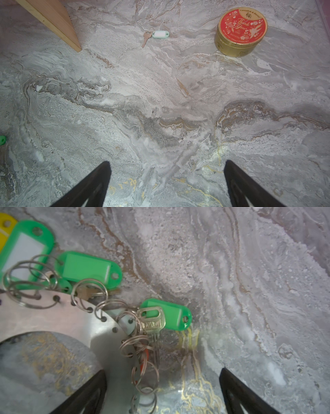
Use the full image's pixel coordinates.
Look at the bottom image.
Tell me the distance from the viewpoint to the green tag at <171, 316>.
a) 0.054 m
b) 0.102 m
b
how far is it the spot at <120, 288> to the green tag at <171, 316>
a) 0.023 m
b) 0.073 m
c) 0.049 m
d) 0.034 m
c
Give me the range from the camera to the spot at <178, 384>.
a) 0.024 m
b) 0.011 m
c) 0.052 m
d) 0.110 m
d
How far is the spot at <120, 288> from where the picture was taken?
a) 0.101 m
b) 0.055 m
a
